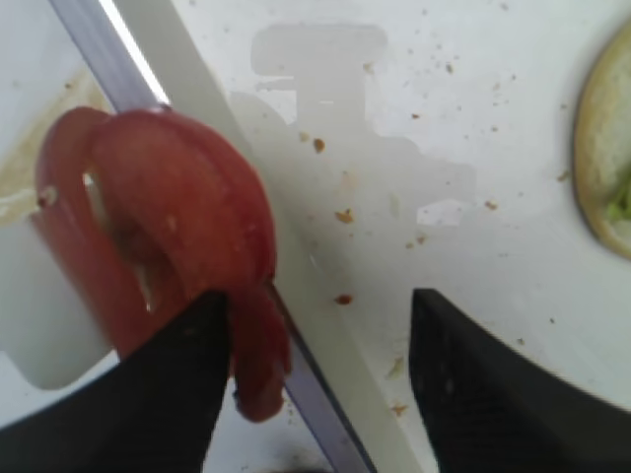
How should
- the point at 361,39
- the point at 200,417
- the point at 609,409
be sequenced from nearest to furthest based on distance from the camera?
the point at 609,409 < the point at 200,417 < the point at 361,39

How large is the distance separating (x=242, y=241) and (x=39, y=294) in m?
0.049

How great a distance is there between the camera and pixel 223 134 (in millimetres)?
150

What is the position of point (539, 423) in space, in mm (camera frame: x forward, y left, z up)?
(62, -29, -27)

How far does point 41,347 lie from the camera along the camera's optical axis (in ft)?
0.361

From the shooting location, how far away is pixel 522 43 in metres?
0.142

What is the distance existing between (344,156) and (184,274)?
0.204 ft

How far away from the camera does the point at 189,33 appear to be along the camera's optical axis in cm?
14.3

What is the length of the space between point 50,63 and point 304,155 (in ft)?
0.267

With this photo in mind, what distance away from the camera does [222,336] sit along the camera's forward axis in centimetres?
11.2

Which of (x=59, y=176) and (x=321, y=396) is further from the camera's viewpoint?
(x=321, y=396)

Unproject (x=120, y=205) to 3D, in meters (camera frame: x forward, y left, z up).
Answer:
(0.119, 0.048, 0.002)

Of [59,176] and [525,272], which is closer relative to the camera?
[59,176]

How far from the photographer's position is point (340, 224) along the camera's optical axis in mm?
160

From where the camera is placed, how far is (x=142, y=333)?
0.119 meters

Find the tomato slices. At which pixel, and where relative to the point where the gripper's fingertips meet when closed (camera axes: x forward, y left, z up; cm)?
(162, 232), offset (-0.2, 3.9, 2.4)

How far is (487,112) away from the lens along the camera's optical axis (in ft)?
0.485
